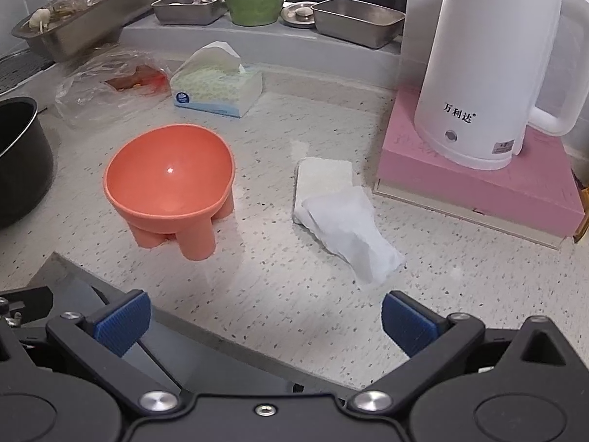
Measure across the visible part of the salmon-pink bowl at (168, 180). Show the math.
Real size ≈ 14.0 cm
Edges: (154, 246), (186, 124)
Size in pixels = √((186 - 154)² + (246 - 124)²) = 126 px
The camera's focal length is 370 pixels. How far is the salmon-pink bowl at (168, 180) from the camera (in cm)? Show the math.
Distance from the camera = focal length × real size / size in pixels = 370 × 14.0 / 126 = 41.1 cm
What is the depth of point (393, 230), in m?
0.396
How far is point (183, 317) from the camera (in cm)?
33.3
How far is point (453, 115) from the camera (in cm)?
34.4
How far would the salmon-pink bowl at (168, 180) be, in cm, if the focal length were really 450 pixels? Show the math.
Distance from the camera = focal length × real size / size in pixels = 450 × 14.0 / 126 = 50.0 cm
